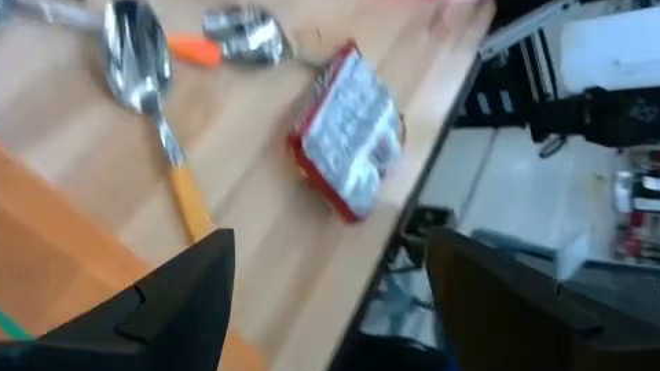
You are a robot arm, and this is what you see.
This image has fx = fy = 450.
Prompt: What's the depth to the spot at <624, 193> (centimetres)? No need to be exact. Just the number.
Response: 588

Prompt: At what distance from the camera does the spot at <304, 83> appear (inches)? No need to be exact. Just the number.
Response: 14

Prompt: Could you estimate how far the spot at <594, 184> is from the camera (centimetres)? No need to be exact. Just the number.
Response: 546

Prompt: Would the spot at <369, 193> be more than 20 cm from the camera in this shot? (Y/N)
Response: Y.

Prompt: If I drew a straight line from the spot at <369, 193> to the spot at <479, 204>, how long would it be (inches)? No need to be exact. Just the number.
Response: 108

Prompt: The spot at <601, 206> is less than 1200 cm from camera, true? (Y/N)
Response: Y.

